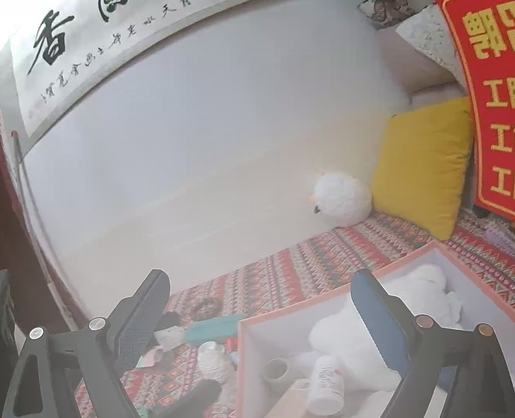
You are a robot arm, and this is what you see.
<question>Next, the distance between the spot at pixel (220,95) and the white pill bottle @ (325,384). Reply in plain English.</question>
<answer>Measured point to point, the spot at pixel (220,95) and the white pill bottle @ (325,384) are 78.5 centimetres apart.</answer>
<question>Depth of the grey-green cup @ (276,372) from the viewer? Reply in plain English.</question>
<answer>In camera coordinates, the grey-green cup @ (276,372) has a depth of 33.6 centimetres.</answer>
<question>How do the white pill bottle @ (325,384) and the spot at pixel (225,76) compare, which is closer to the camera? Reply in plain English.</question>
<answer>Looking at the white pill bottle @ (325,384) and the spot at pixel (225,76), what sits nearer the lens is the white pill bottle @ (325,384).</answer>
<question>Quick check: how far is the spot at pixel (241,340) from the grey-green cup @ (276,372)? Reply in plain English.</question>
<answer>The spot at pixel (241,340) and the grey-green cup @ (276,372) are 9.0 centimetres apart.</answer>
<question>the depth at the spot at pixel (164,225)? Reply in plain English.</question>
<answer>The camera is separated from the spot at pixel (164,225) by 82.1 centimetres.</answer>
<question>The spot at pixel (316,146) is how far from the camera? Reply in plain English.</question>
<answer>Looking through the camera, the spot at pixel (316,146) is about 77.5 centimetres away.</answer>
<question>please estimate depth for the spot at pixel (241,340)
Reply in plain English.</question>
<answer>The distance between the lens and the spot at pixel (241,340) is 32.6 centimetres.</answer>
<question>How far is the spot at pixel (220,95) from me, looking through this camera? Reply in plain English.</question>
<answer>The spot at pixel (220,95) appears at a camera distance of 73.3 centimetres.</answer>
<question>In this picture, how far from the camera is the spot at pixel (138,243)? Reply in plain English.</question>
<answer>The camera is separated from the spot at pixel (138,243) by 83.4 centimetres.</answer>
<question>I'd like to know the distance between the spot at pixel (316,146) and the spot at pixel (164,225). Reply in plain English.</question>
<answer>The Euclidean distance from the spot at pixel (316,146) to the spot at pixel (164,225) measures 58.0 centimetres.</answer>
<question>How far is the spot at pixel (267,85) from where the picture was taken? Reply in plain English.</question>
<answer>From the viewpoint of this photo, the spot at pixel (267,85) is 72.9 centimetres away.</answer>
